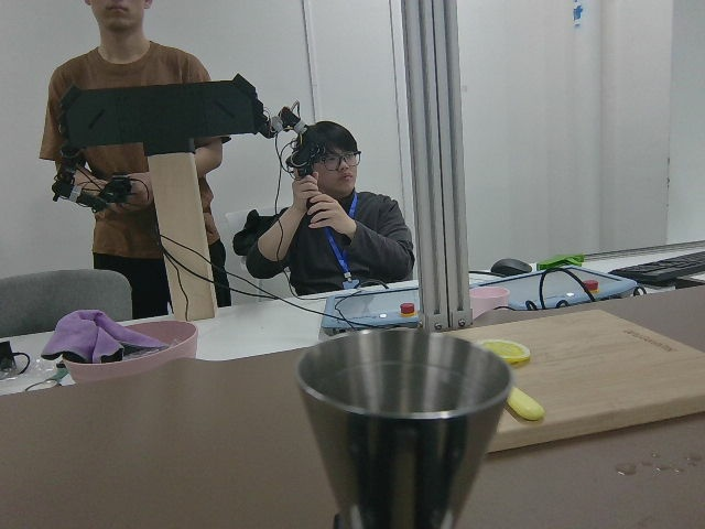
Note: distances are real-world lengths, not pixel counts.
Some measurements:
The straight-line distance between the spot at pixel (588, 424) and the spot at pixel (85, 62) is 1.70 m.
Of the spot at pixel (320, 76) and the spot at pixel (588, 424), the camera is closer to the spot at pixel (588, 424).
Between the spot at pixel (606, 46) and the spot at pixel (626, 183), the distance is 0.63 m.
